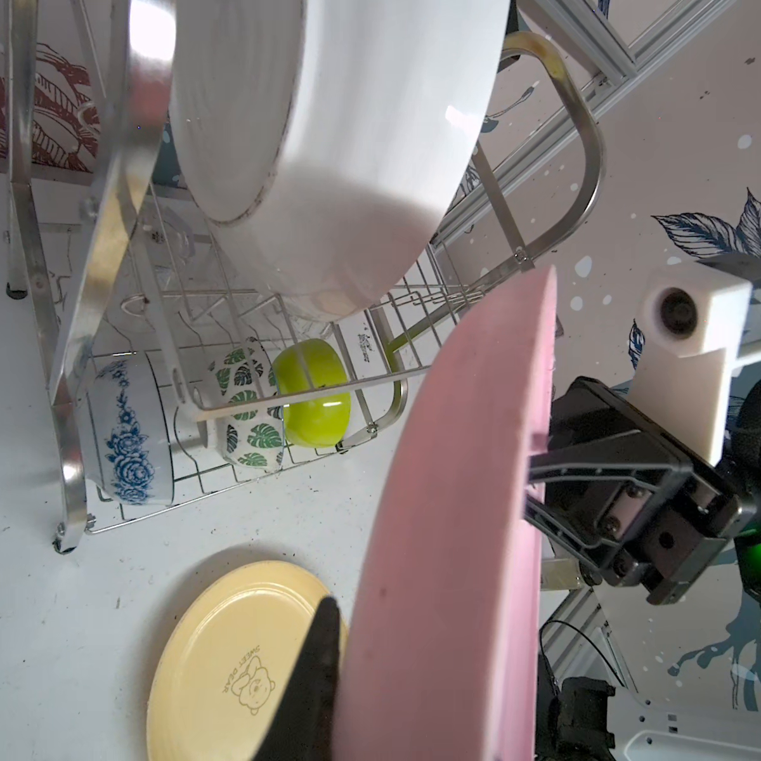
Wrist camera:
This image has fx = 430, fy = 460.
Weighing the dish rack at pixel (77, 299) against the lime-green small bowl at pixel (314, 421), the one closer to the hand is the dish rack.
